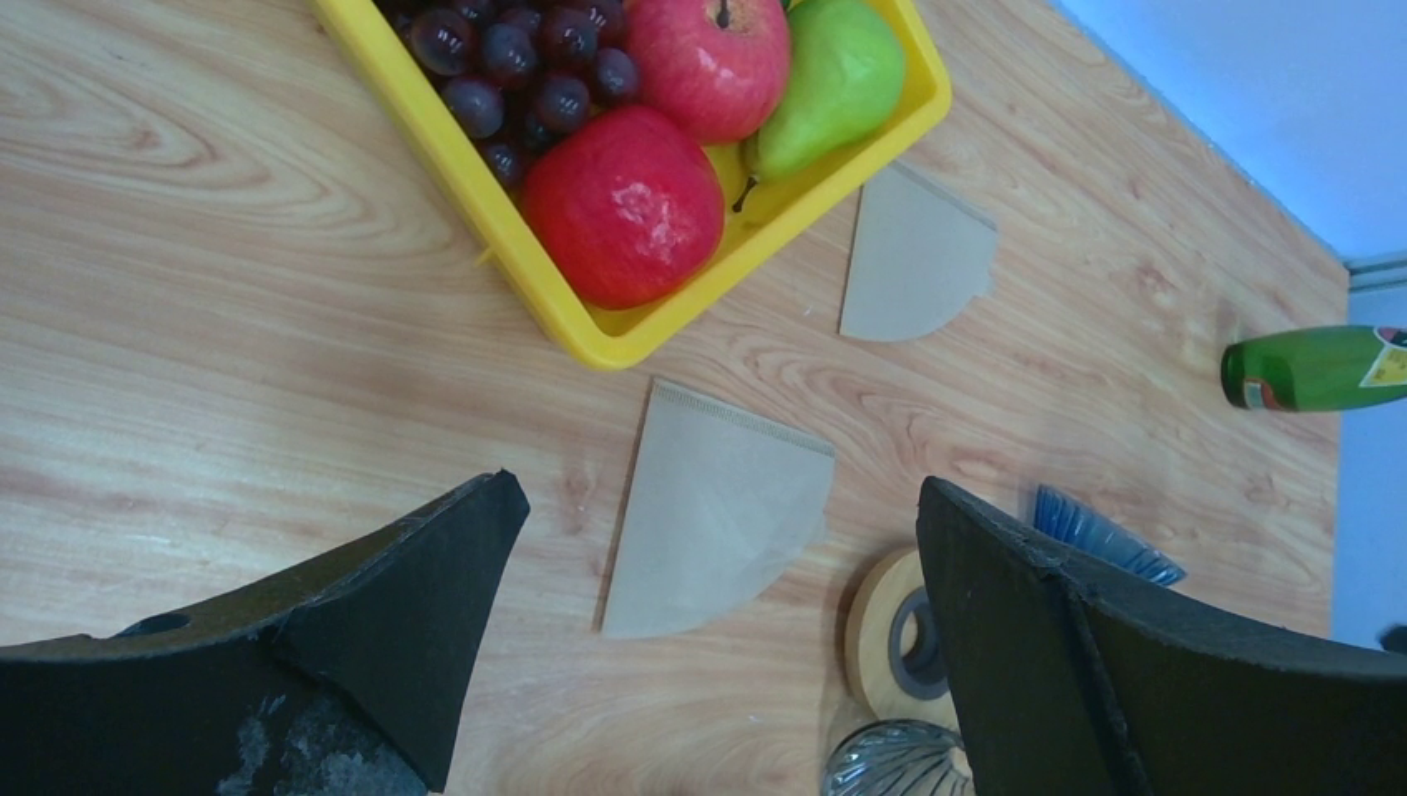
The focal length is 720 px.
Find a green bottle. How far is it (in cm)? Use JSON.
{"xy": [1311, 365], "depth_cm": 55.3}
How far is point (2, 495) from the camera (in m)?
0.221
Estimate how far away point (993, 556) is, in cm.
10.8
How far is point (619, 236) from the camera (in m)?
0.258
